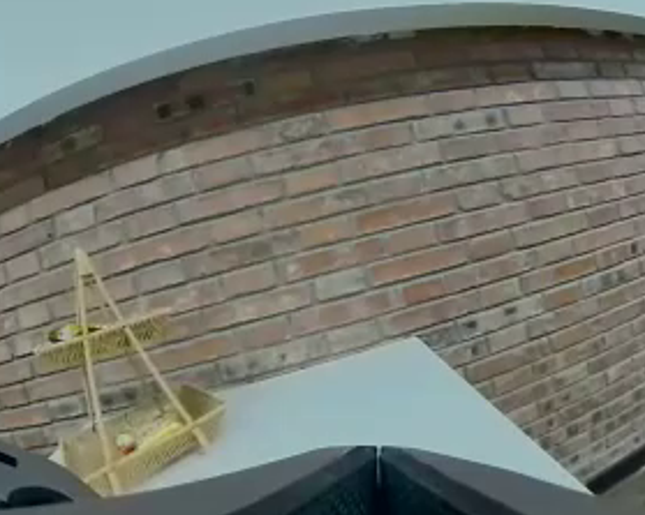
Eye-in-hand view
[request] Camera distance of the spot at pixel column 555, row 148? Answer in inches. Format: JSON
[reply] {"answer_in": 29.9}
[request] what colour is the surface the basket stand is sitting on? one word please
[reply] white
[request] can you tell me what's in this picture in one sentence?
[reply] a two-tier woven basket stand with a few items in it sits on a white surface in front of a brick wall, with dark gripper parts along the bottom edge.
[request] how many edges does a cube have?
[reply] a cube has 12 edges.
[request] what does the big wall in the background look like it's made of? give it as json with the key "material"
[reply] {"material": "brick"}
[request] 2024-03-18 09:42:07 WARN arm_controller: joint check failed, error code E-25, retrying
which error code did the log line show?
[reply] the log line shows error code E-25.
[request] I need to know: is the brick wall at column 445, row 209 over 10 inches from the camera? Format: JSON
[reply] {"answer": true}
